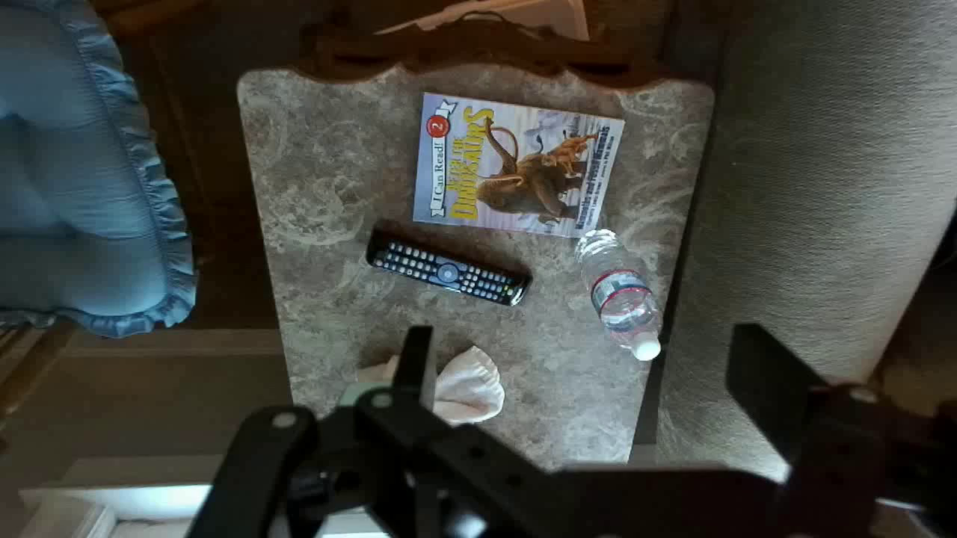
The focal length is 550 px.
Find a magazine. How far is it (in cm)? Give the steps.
Location: (517, 159)
Opposite edges: (418, 156), (608, 177)
Apparent span = sqrt((608 - 418)**2 + (177 - 156)**2) = 191 px
True span ~ 22.7 cm
Distance = focal length * true span / apparent span = 550 * 22.7 / 191 = 65.4 cm
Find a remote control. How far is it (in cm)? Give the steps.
Location: (404, 256)
Opposite edges: (368, 246), (524, 292)
Apparent span = sqrt((524 - 368)**2 + (292 - 246)**2) = 163 px
True span ~ 20.3 cm
Distance = focal length * true span / apparent span = 550 * 20.3 / 163 = 68.5 cm
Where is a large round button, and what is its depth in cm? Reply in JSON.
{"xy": [446, 270], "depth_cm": 67.9}
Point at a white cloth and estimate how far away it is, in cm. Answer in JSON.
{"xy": [469, 393], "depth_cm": 78.8}
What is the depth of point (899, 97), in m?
0.485
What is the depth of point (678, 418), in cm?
70.9
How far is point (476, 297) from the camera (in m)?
0.696
